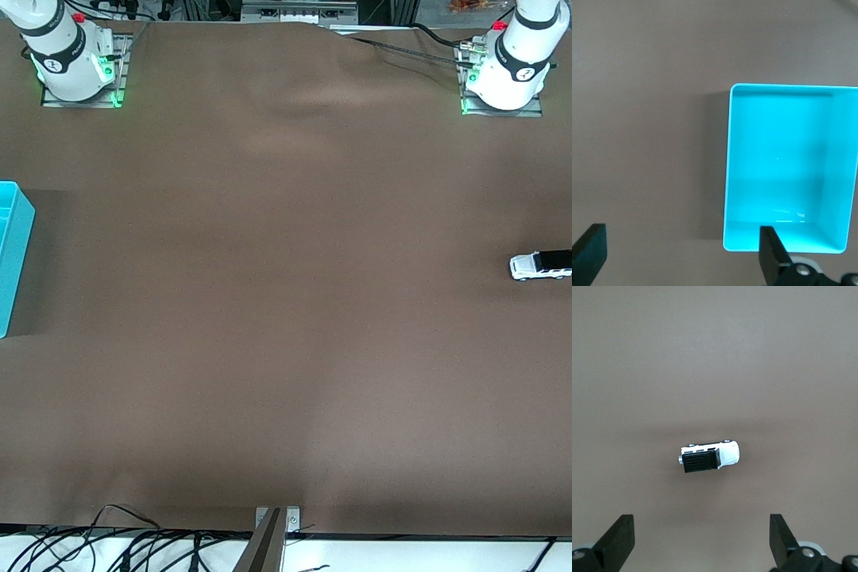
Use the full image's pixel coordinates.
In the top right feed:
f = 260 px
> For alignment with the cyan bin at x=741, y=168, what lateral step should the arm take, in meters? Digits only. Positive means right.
0.102
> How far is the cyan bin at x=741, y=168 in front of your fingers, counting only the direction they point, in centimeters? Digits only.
41.4
